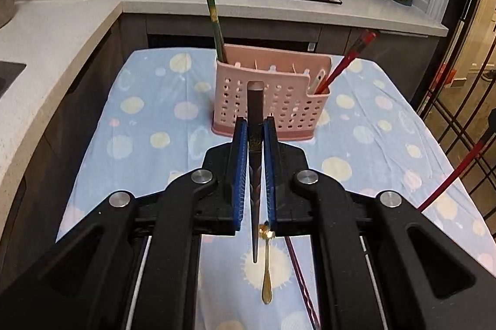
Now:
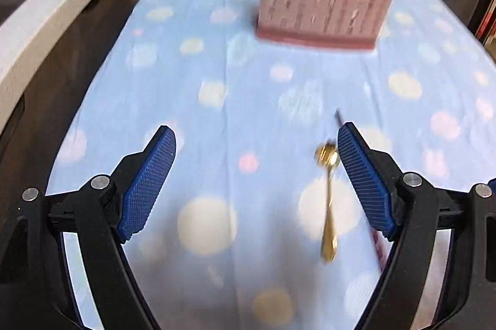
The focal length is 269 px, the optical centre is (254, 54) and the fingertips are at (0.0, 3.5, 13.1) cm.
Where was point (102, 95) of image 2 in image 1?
[91, 181]
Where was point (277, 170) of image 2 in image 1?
[228, 242]
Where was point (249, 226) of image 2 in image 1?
[209, 281]
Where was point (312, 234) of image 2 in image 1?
[255, 286]
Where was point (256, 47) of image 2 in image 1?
[212, 141]
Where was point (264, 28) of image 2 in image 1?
[219, 125]
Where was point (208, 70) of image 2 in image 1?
[174, 162]
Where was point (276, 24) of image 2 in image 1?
[228, 125]
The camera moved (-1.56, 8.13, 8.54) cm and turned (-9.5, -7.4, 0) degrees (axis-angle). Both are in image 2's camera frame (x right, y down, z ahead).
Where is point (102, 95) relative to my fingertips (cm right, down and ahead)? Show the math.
Same point in image 1: (91, 181)
Lens distortion: too large to triangulate
Estimated depth: about 28.3 cm
Right of the camera: about -18.3 cm
Down from the camera: about 5.0 cm
Offset = (right, down, depth) - fingertips = (-18.3, 5.0, 28.3) - (0.0, 3.5, 13.1) = (-18.3, 1.5, 15.2) cm
If I closed now, would that point be between the fingertips? no
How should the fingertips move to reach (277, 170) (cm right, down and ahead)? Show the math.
Same point in image 1: (228, 242)
Lens distortion: too large to triangulate
Estimated depth: about 23.4 cm
Right of the camera: about 2.1 cm
Down from the camera: about 10.9 cm
Offset = (right, down, depth) - fingertips = (2.1, 10.9, 23.4) - (0.0, 3.5, 13.1) = (2.1, 7.4, 10.3) cm
If I closed now, would that point be between the fingertips? no
